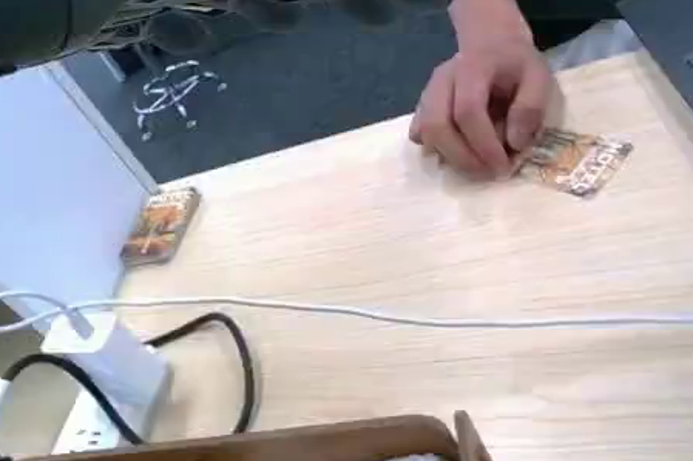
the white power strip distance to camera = 41.9 cm
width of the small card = 6.0 cm
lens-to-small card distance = 41.9 cm
